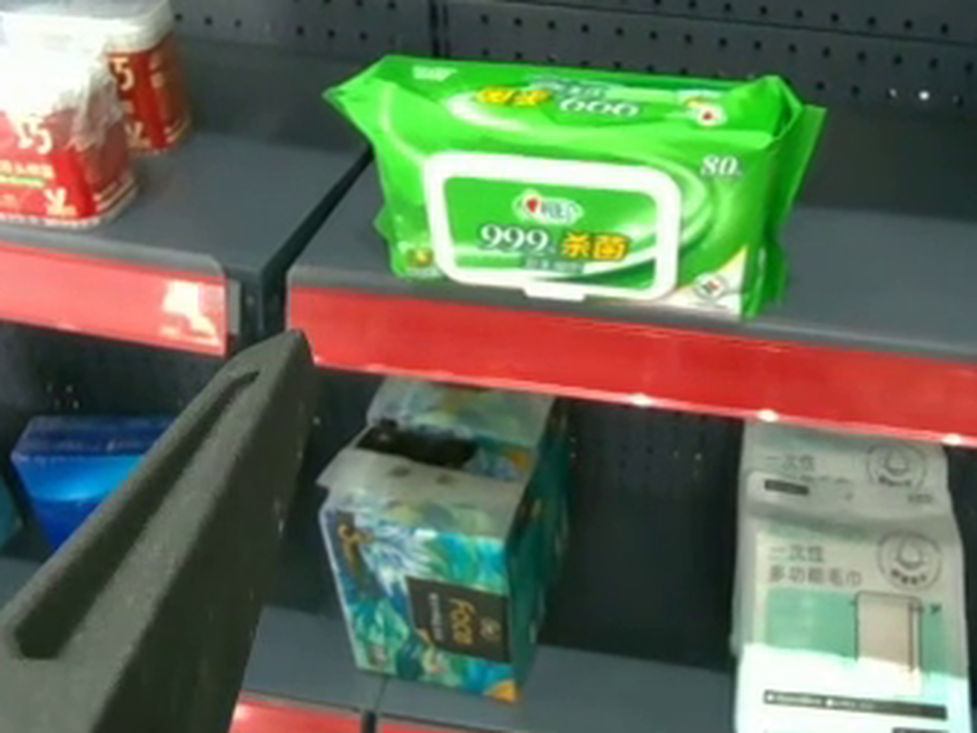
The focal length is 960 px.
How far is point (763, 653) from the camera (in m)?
0.709
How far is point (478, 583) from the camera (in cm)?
64.6
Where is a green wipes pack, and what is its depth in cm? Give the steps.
Pixel: (580, 181)
Opposite edges: (380, 175), (792, 198)
Apparent size = √((792 - 380)² + (198 - 175)²) = 413 px
Actual size ≈ 18.8 cm
Depth = focal length · actual size / apparent size = 960 · 18.8 / 413 = 43.7 cm
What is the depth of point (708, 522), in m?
0.891
